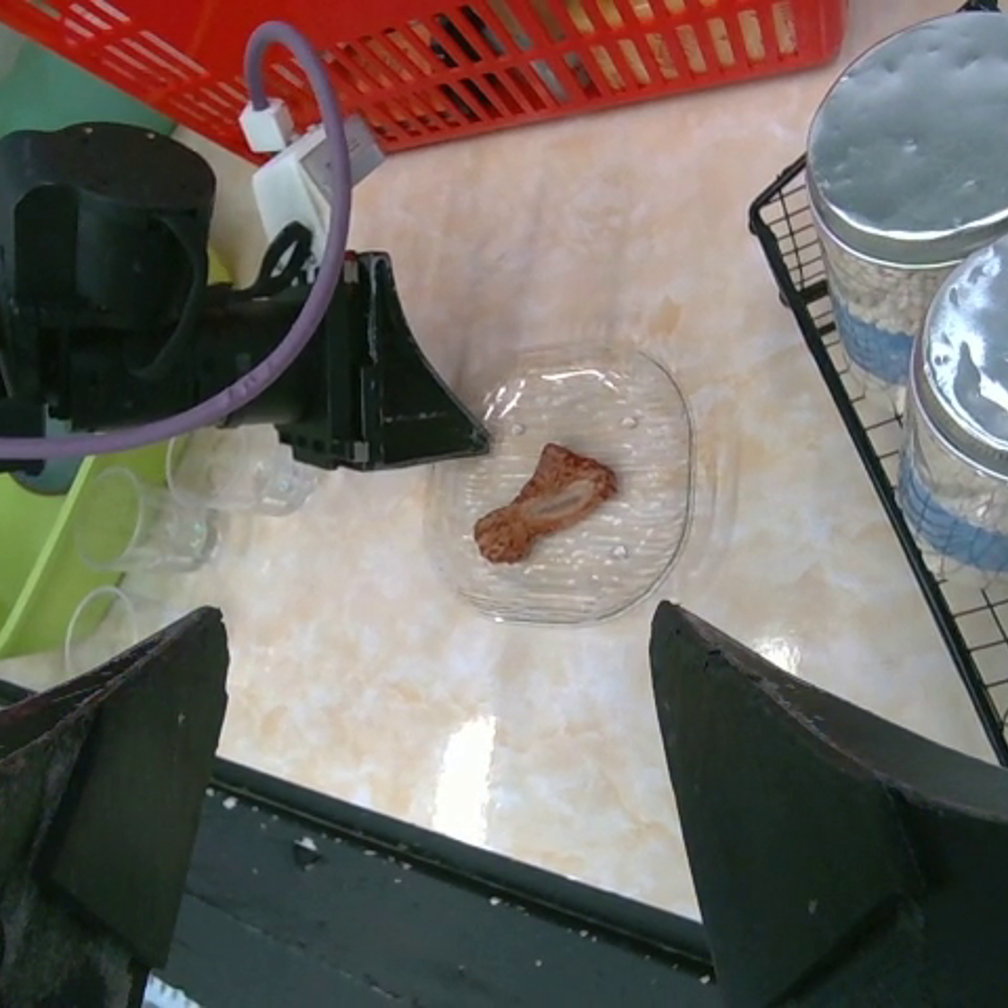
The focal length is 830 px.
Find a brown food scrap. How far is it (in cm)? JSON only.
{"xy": [572, 484], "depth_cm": 41.3}
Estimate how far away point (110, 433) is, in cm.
30.3
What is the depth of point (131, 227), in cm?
27.2
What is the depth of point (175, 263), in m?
0.290
